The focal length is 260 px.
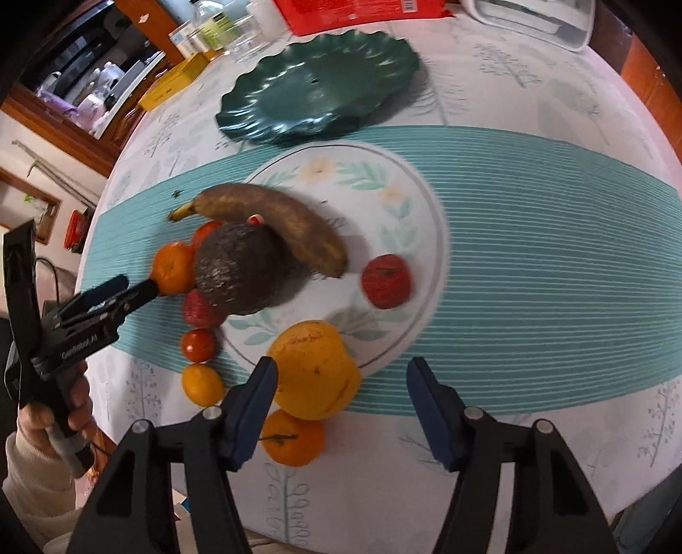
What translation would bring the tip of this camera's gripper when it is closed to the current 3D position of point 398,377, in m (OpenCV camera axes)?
(0.034, 0.016, 0.025)

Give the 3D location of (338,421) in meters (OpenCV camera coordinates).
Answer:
(-0.002, 0.085, 0.157)

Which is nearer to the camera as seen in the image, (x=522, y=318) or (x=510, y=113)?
(x=522, y=318)

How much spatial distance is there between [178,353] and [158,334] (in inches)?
1.55

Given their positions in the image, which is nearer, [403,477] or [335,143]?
[403,477]

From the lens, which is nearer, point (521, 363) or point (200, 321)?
point (521, 363)

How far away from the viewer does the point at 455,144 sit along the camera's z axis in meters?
0.176

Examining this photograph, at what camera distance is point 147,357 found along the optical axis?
0.707 ft

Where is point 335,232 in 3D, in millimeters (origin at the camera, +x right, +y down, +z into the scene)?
(-4, -36, 154)

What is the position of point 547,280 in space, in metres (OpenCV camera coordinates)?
(0.142, -0.009, 0.139)

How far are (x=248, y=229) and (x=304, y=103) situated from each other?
0.178 metres

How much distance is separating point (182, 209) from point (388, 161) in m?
0.172

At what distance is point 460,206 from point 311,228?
10.7cm

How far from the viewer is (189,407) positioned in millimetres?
189

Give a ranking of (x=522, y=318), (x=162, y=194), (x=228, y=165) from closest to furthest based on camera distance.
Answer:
(x=522, y=318) < (x=228, y=165) < (x=162, y=194)

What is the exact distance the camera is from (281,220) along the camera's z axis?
15.9cm

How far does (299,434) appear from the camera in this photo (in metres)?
0.130

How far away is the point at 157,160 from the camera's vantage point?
0.972 ft

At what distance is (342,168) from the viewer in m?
0.196

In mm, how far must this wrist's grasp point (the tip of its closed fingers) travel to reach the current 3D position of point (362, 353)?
36

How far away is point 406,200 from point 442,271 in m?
0.059

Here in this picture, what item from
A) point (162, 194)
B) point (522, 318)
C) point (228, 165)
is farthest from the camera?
point (162, 194)

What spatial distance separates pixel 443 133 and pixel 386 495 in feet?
0.934

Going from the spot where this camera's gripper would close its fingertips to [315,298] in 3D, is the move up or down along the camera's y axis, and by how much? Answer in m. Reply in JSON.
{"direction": "up", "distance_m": 0.033}

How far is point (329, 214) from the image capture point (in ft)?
0.623

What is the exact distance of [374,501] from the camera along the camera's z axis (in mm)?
137

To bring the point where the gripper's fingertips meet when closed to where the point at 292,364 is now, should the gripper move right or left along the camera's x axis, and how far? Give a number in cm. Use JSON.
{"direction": "left", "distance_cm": 2.5}
